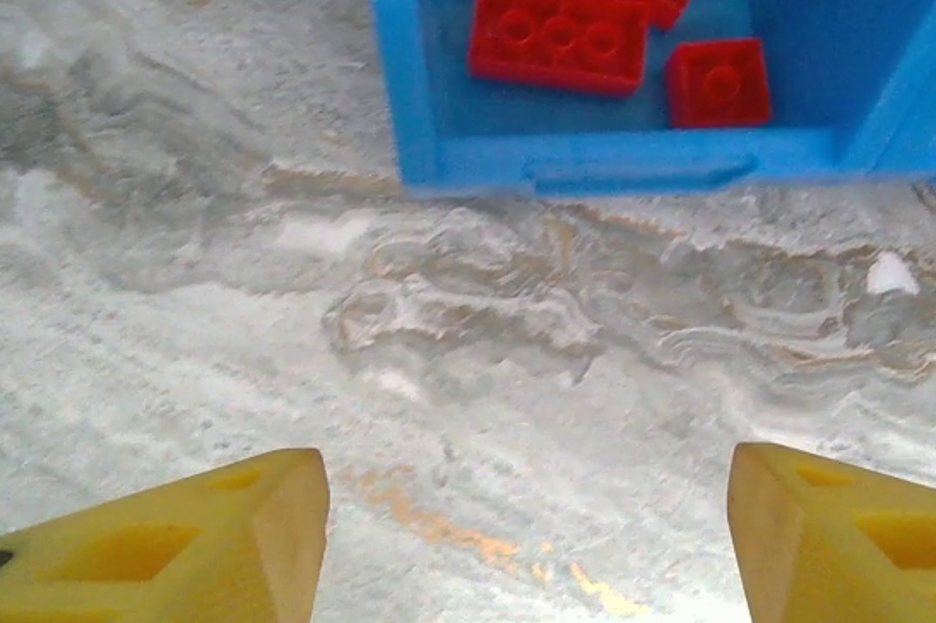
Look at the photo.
- Does moving the red square plastic brick at column 719, row 89 to the image centre require increasing its x-coordinate?
= no
- Which half of the photo should I crop off to keep the red square plastic brick at column 719, row 89, left or right?
= left
